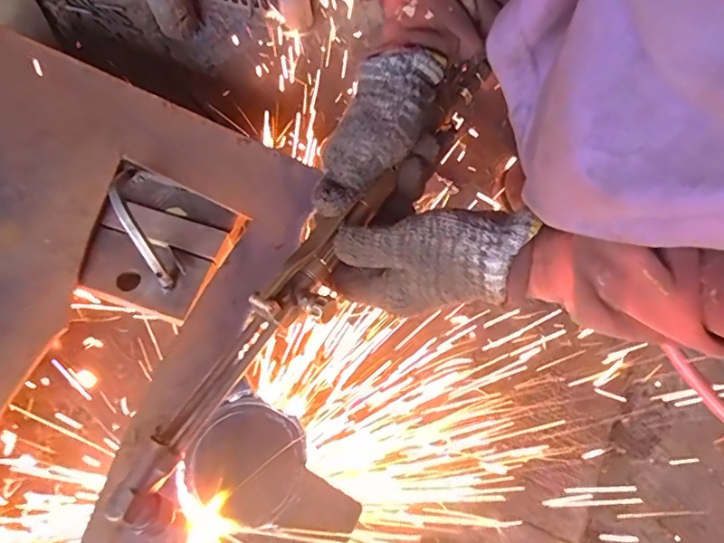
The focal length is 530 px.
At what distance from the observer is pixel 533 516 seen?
1.394 feet

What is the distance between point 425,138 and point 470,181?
147 mm

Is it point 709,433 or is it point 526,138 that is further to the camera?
point 709,433

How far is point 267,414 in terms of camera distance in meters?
0.421

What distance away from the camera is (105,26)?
24.60 inches

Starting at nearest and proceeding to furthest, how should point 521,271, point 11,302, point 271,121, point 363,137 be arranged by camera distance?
point 521,271 → point 363,137 → point 11,302 → point 271,121

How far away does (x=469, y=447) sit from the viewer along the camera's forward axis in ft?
1.453

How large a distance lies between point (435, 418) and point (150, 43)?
531 millimetres

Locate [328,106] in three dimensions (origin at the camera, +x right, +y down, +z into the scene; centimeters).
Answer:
(-3.7, -18.4, 58.4)

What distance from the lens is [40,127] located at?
1.662 feet

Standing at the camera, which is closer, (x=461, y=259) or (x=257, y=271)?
(x=461, y=259)

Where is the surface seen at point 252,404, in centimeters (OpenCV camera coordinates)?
(-8.7, 10.6, 42.0)

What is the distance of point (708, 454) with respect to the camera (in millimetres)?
473

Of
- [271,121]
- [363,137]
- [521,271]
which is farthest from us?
[271,121]

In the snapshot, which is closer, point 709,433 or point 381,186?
point 381,186

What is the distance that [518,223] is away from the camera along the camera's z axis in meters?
0.334

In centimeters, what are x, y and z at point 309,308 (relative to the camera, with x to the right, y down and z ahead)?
(-3.7, 2.6, 36.8)

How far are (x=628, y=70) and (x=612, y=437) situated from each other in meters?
0.349

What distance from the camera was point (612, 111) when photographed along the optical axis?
0.211 meters

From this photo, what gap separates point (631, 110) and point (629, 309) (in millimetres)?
153

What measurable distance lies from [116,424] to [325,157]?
0.298 meters

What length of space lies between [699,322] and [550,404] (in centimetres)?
17.8

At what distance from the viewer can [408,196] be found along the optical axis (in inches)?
17.19
